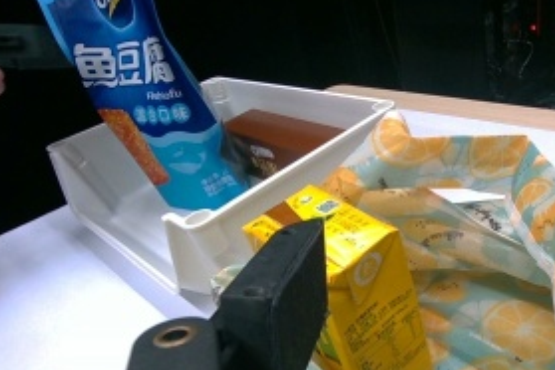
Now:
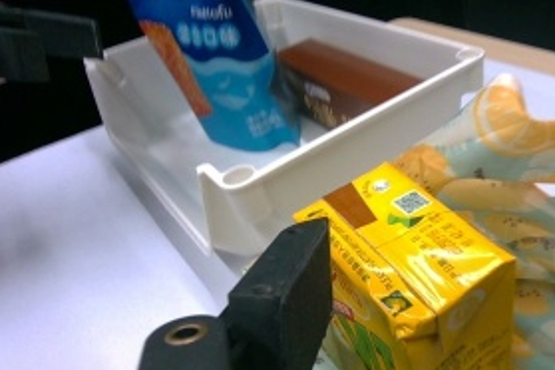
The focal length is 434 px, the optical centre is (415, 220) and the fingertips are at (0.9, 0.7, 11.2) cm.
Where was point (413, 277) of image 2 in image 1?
[330, 252]
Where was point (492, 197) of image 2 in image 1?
[401, 206]
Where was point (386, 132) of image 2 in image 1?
[319, 173]
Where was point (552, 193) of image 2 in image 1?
[449, 199]
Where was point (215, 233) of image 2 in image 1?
[181, 271]
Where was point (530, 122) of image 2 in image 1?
[410, 139]
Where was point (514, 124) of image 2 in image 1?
[399, 142]
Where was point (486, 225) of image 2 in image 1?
[402, 228]
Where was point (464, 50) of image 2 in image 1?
[379, 103]
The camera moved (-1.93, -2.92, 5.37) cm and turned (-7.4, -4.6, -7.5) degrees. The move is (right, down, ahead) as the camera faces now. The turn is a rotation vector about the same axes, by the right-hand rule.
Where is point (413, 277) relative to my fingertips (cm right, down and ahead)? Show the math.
In image 1: (330, 252)
Lens distortion: small
With the camera's turn undone = (330, 252) rotated by (7.4, 4.6, 7.5) degrees = (366, 187)
Shift in y = 187 - 277 = -90 px
Pixels from centre = 187 - 220 = -33 px
Depth = (focal length * move down - pixels from centre * move ahead) / shift = (434 * (-2.92) - (-33) * 5.37) / (-90) = (-1267.28 - (-177.21)) / (-90) = -1090.07 / (-90) = 12.1 cm
Right of the camera = (x - centre x) * depth / focal length = (413 - 415) * 12.1 / 434 = -0.1 cm
Down from the camera = (y - centre y) * depth / focal length = (277 - 220) * 12.1 / 434 = 1.6 cm
Offset = (right, down, depth) - fingertips = (-0.1, 1.6, 12.1) - (0.9, 0.7, 11.2) = (-1.0, 0.9, 0.9) cm
Between the fingers? maybe
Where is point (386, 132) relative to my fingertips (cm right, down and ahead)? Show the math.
In image 1: (319, 173)
Lens distortion: small
With the camera's turn undone = (319, 173) rotated by (7.4, 4.6, 7.5) degrees = (364, 106)
Shift in y = 106 - 132 = -26 px
Pixels from centre = 106 - 220 = -114 px
Depth = (focal length * move down - pixels from centre * move ahead) / shift = (434 * (-2.92) - (-114) * 5.37) / (-26) = (-1267.28 - (-612.18)) / (-26) = -655.1 / (-26) = 25.2 cm
Right of the camera = (x - centre x) * depth / focal length = (386 - 415) * 25.2 / 434 = -1.7 cm
Down from the camera = (y - centre y) * depth / focal length = (132 - 220) * 25.2 / 434 = -5.1 cm
Offset = (right, down, depth) - fingertips = (-1.7, -5.1, 25.2) - (0.9, 0.7, 11.2) = (-2.6, -5.8, 14.0) cm
Between the fingers? no
